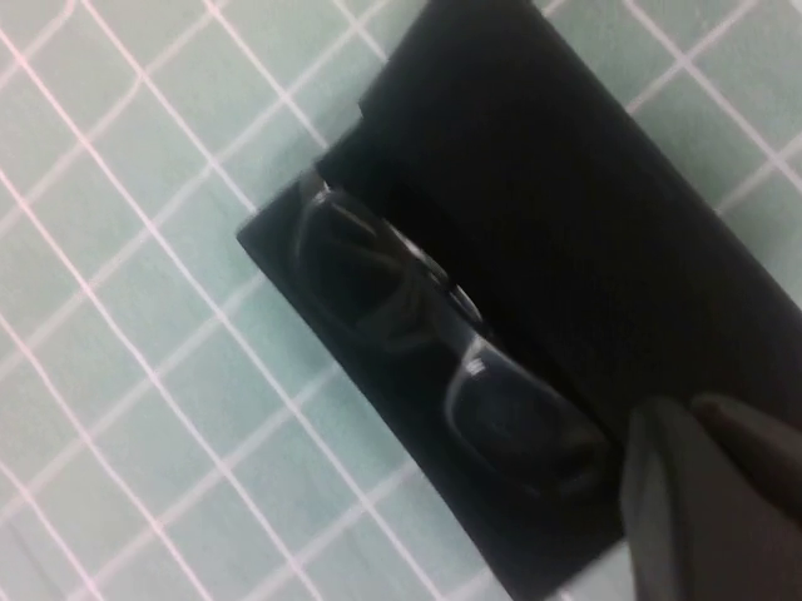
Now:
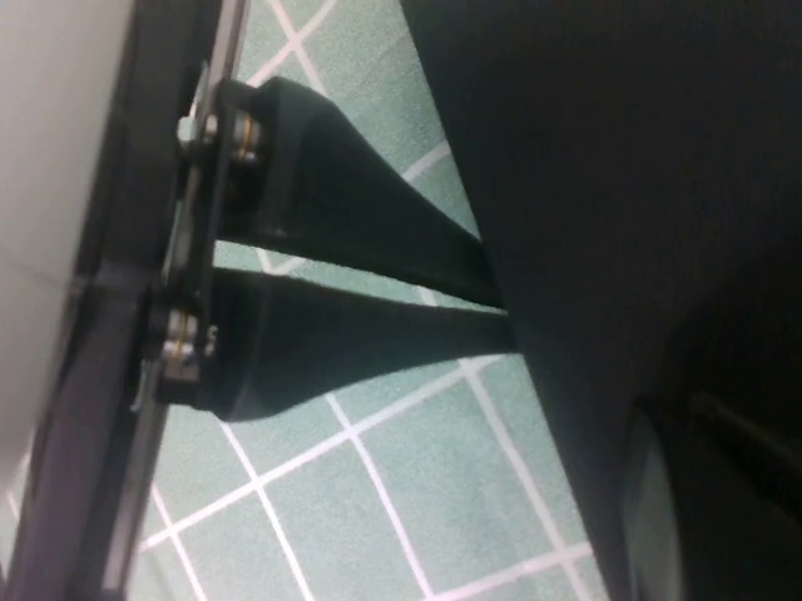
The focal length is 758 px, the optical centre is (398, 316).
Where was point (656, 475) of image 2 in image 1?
on the gripper
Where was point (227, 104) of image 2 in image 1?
moved
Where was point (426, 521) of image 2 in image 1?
[279, 508]
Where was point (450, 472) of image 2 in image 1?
[290, 471]
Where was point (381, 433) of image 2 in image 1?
[241, 460]
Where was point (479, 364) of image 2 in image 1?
[298, 400]
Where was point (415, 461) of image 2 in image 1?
[266, 471]
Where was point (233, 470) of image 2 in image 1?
[133, 518]
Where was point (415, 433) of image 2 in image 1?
[264, 453]
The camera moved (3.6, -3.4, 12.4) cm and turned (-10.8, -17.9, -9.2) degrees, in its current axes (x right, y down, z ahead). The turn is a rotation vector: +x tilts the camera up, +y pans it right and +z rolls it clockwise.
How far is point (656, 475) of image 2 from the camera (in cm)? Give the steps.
In image 1: it moves with the camera, so can't triangulate
Depth by eye ≈ 10.1 cm
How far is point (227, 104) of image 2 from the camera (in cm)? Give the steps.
In image 1: it moved, so can't triangulate
Depth by eye ≈ 12.1 cm
